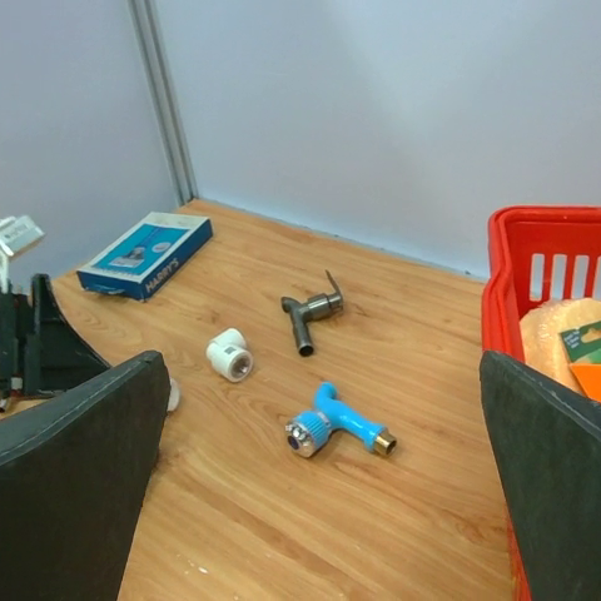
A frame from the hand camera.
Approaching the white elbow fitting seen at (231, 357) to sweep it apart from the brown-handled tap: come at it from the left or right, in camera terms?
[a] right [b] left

[a] right

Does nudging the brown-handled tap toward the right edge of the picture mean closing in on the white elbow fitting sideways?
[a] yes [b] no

[b] no

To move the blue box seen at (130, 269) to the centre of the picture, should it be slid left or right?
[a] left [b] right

[b] right

